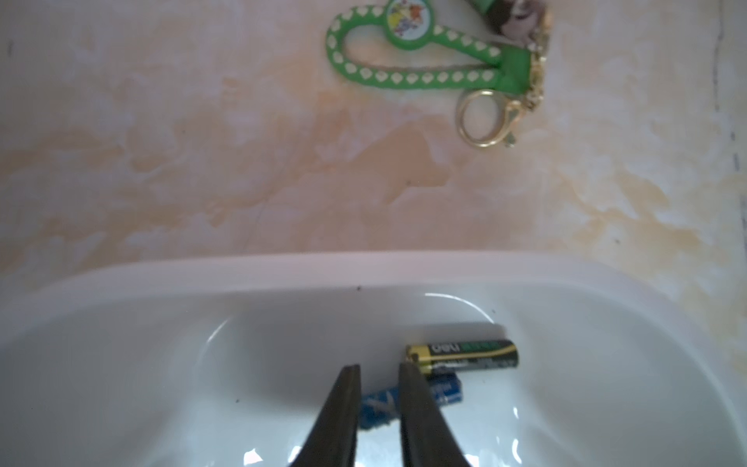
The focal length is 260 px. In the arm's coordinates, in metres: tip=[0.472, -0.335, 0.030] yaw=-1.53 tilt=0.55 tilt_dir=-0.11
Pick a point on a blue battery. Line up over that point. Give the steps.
Blue battery: at (379, 404)
Spot straight below the gripper: (374, 366)
Offset right in the image: about 0.002 m
Offset up in the image: about -0.012 m
Image right, in the arm's axes = (cos(yaw), sin(yaw)) = (cos(-1.53), sin(-1.53)) = (0.041, -0.999)
Image up, in the arm's axes = (-sin(yaw), cos(yaw)) = (0.999, 0.041)
Move = offset right * image right + offset up * image up = 0.002 * (0.041, -0.999) + (-0.012) * (0.999, 0.041) = (-0.012, -0.002) m
New position = tip + move = (0.472, -0.335) + (-0.012, -0.002) = (0.460, -0.337) m
Length of the move = sqrt((-0.012)^2 + (-0.002)^2) = 0.012 m
Already lined up (within 0.02 m)? 0.012 < 0.02, so yes
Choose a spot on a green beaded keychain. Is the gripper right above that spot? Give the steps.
Green beaded keychain: at (509, 78)
Spot straight below the gripper: (374, 366)
Offset right in the image: about 0.059 m
Offset up in the image: about 0.113 m
Image right, in the arm's axes = (cos(yaw), sin(yaw)) = (cos(-1.53), sin(-1.53)) = (0.041, -0.999)
Image up, in the arm's axes = (-sin(yaw), cos(yaw)) = (0.999, 0.041)
Move = offset right * image right + offset up * image up = 0.059 * (0.041, -0.999) + 0.113 * (0.999, 0.041) = (0.115, -0.054) m
New position = tip + move = (0.472, -0.335) + (0.115, -0.054) = (0.587, -0.389) m
Length of the move = sqrt(0.115^2 + (-0.054)^2) = 0.127 m
Lined up (within 0.02 m)? 0.127 >= 0.02, so no
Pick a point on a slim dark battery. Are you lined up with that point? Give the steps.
Slim dark battery: at (447, 357)
Spot straight below the gripper: (374, 366)
Offset right in the image: about 0.029 m
Offset up in the image: about 0.004 m
Image right, in the arm's axes = (cos(yaw), sin(yaw)) = (cos(-1.53), sin(-1.53)) = (0.041, -0.999)
Image up, in the arm's axes = (-sin(yaw), cos(yaw)) = (0.999, 0.041)
Move = offset right * image right + offset up * image up = 0.029 * (0.041, -0.999) + 0.004 * (0.999, 0.041) = (0.005, -0.029) m
New position = tip + move = (0.472, -0.335) + (0.005, -0.029) = (0.477, -0.364) m
Length of the move = sqrt(0.005^2 + (-0.029)^2) = 0.029 m
Lined up (within 0.02 m)? 0.029 >= 0.02, so no
